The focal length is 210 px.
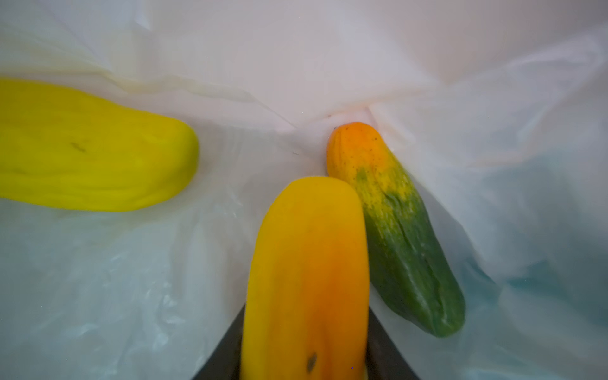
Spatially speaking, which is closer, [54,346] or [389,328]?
[54,346]

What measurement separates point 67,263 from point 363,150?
170 mm

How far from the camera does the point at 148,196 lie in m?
0.11

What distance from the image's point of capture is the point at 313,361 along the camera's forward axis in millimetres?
61

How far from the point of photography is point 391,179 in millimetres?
128

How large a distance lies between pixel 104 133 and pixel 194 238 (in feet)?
0.21

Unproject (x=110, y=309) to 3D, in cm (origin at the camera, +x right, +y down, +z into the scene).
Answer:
(-9.8, 5.9, 10.7)

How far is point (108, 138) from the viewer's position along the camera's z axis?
0.309 feet

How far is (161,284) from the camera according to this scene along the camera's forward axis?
116mm

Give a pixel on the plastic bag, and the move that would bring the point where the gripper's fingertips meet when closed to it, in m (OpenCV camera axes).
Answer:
[131,296], offset (-0.090, 0.004, 0.017)

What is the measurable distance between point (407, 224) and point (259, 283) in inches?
3.52

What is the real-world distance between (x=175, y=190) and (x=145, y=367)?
0.08 m

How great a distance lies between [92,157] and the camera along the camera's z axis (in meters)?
0.09

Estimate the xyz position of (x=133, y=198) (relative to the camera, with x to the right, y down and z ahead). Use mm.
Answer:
(-86, 6, 106)

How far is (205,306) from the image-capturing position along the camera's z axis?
0.12m

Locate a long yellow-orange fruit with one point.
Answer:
(307,262)

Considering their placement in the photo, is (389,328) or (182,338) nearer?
(182,338)

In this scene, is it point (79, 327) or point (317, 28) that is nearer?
point (79, 327)

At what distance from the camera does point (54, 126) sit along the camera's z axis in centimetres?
8.9
